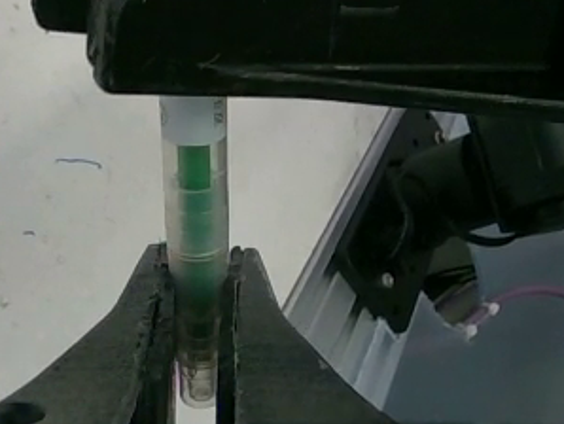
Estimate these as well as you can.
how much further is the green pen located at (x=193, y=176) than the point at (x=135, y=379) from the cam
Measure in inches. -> 0.9 inches
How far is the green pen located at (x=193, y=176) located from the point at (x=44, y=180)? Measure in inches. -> 8.9 inches
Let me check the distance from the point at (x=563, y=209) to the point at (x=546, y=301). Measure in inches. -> 10.6 inches
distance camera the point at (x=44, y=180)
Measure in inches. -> 12.5 inches
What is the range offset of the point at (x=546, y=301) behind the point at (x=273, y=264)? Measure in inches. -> 9.9 inches
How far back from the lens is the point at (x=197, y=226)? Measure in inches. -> 4.5 inches
